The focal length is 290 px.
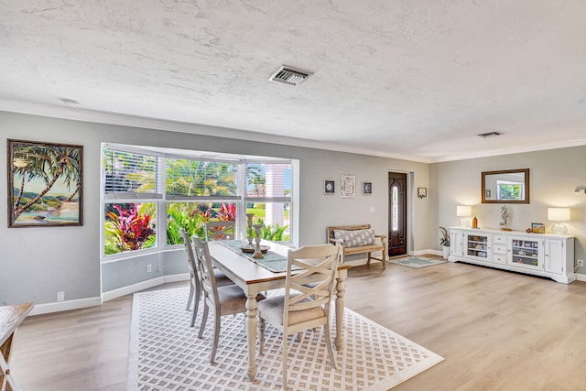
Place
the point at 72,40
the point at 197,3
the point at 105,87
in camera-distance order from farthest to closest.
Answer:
the point at 105,87 → the point at 72,40 → the point at 197,3

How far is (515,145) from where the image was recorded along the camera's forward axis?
5387mm

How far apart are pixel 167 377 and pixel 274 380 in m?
0.81

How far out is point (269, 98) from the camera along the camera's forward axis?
3018 mm

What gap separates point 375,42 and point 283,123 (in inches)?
87.5

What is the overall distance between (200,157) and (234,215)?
1.14 metres

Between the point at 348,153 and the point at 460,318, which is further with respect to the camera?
the point at 348,153

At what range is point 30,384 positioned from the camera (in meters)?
2.09

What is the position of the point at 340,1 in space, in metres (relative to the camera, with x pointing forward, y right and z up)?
(1.50, 0.25, 1.01)

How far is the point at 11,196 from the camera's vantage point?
10.3 ft

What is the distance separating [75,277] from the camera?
3.48m

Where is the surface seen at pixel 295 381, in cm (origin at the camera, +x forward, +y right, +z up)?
(213, 2, -138)

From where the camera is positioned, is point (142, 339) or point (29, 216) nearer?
point (142, 339)

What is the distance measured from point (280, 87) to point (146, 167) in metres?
2.71

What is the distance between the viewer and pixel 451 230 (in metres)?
6.34

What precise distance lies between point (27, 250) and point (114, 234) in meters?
0.93

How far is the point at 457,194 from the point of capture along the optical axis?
6742mm

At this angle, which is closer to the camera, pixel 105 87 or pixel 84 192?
pixel 105 87

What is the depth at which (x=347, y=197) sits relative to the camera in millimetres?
5840

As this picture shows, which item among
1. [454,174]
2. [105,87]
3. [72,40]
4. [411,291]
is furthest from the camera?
[454,174]

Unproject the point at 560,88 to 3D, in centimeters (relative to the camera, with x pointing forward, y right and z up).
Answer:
(263, 245, 98)

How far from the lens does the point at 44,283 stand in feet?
10.9

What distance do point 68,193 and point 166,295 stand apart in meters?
1.75
